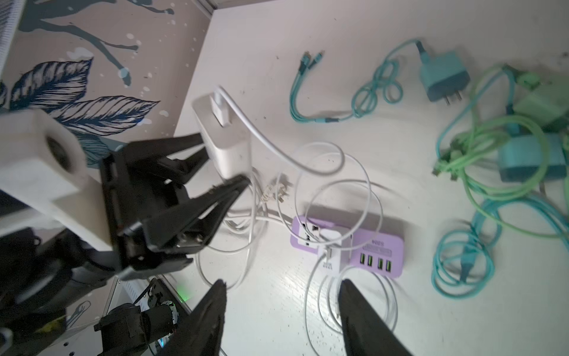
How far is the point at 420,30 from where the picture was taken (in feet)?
0.99

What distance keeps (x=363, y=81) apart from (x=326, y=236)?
0.25 m

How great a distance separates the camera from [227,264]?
1.400ft

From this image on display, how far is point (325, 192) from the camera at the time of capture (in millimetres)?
341

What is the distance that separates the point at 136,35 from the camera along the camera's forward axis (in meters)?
0.52

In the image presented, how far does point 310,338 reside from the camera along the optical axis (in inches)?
12.52

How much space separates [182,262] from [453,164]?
0.30 metres

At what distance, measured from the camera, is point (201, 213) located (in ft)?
0.49

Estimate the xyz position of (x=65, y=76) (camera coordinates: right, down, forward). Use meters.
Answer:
(-0.495, -0.209, 0.451)

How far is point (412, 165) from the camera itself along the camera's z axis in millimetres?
283

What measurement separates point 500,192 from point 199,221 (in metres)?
0.33

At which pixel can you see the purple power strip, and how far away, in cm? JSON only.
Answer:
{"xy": [378, 246], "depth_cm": 26.2}

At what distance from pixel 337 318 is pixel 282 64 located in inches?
17.86

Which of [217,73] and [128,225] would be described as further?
[217,73]

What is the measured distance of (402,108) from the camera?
0.981 feet

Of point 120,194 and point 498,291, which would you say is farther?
point 498,291

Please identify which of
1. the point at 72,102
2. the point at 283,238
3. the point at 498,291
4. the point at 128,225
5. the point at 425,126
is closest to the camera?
the point at 128,225

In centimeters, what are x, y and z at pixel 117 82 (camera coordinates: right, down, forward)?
(-43.7, -22.7, 52.2)
